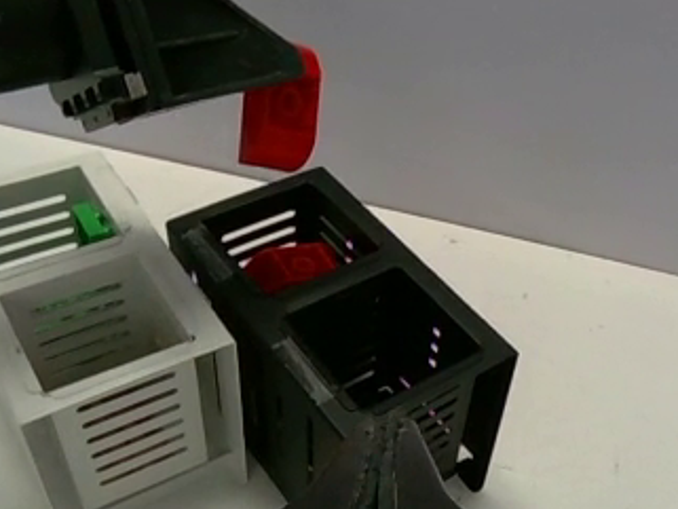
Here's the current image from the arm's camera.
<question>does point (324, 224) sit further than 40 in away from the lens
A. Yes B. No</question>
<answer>B</answer>
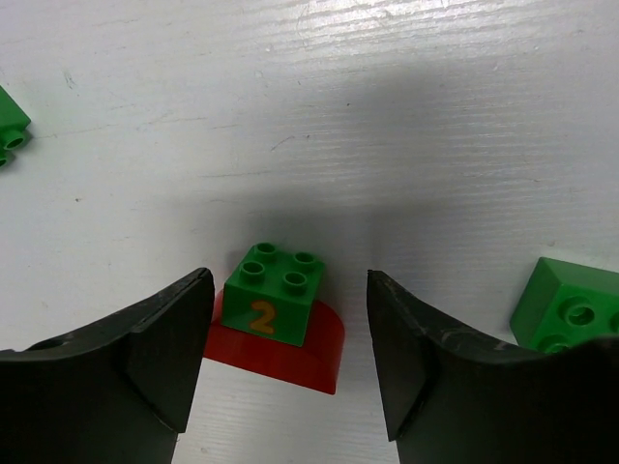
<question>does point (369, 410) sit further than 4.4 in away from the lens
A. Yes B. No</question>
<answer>A</answer>
